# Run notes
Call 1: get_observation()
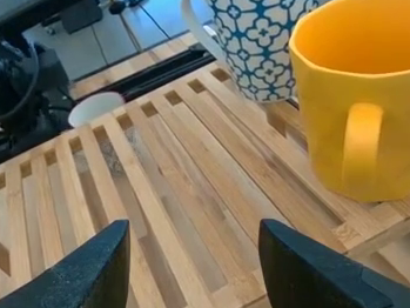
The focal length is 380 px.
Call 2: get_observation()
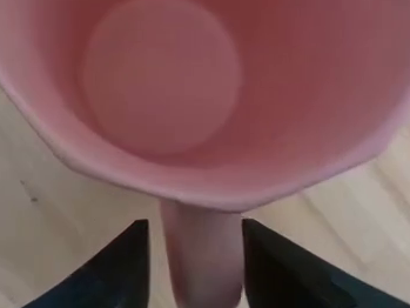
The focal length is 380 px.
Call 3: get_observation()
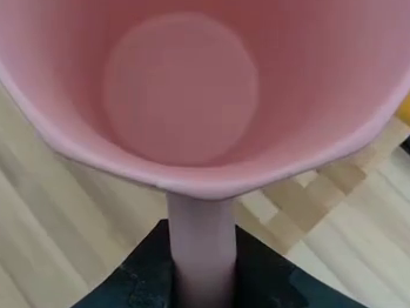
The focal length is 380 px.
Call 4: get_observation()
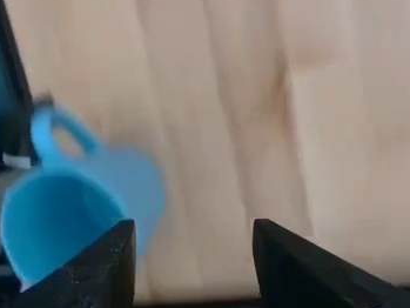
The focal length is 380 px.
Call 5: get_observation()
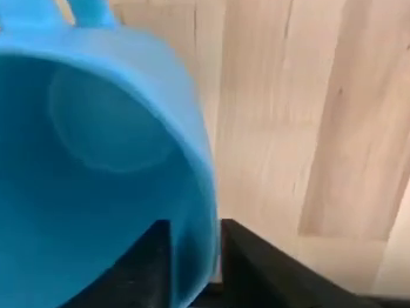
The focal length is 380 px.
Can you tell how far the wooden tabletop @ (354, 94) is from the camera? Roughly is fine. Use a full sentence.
In this image, the depth of the wooden tabletop @ (354, 94) is roughly 168 mm.
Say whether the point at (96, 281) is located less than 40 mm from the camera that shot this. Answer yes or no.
No.
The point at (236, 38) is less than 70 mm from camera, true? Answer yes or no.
No.
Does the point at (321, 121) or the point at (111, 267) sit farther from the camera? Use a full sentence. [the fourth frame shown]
Out of the point at (321, 121) and the point at (111, 267), the one further from the camera is the point at (321, 121).
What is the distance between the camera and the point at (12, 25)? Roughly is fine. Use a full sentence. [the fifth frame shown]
The distance between the lens and the point at (12, 25) is 80 mm.
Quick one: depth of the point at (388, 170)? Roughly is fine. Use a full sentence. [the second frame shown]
The point at (388, 170) appears at a camera distance of 190 mm.
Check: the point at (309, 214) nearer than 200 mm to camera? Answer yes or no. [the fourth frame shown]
No.
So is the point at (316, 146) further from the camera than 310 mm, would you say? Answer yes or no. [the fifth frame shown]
No.
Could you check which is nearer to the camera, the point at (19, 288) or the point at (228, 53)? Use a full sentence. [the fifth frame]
For the point at (19, 288) versus the point at (228, 53), closer to the camera is the point at (19, 288).
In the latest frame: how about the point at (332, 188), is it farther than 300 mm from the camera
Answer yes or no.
No.
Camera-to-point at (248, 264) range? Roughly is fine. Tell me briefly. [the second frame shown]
The depth of the point at (248, 264) is 98 mm.
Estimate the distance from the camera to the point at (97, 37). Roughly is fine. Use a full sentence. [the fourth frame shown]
The estimated depth of the point at (97, 37) from the camera is 280 mm.
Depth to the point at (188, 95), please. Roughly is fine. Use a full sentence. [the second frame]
Looking through the camera, the point at (188, 95) is about 155 mm away.
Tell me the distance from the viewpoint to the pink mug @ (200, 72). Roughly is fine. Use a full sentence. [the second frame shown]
The photo places the pink mug @ (200, 72) at a depth of 156 mm.
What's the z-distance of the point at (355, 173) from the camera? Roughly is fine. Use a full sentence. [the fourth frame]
From where the picture was taken, the point at (355, 173) is about 272 mm away.
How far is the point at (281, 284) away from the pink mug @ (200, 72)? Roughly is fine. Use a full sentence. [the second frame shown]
A string stretched from the point at (281, 284) to the pink mug @ (200, 72) would measure 99 mm.
